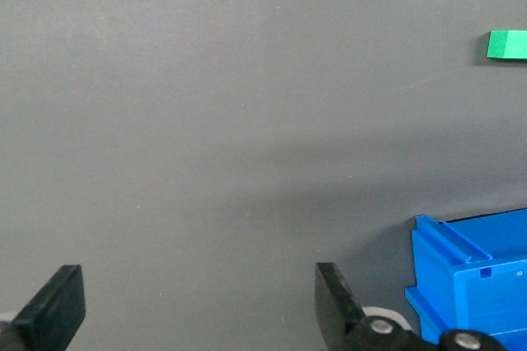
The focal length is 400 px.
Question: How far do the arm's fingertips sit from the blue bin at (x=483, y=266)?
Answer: 15.9 inches away.

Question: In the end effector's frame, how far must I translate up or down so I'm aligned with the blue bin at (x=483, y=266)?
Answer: You'd move 3.9 inches down.

